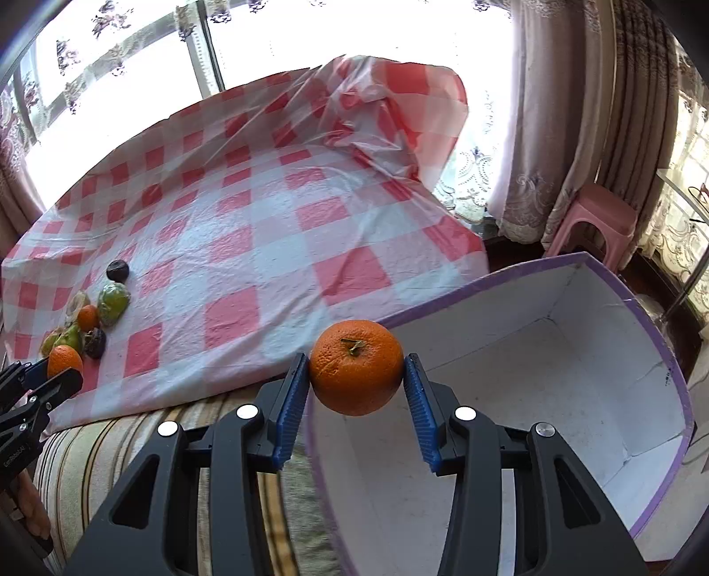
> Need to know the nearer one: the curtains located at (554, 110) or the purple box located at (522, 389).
the purple box
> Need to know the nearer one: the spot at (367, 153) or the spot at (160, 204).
the spot at (367, 153)
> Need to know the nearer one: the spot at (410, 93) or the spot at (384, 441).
the spot at (384, 441)
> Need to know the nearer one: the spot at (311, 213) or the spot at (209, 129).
the spot at (311, 213)
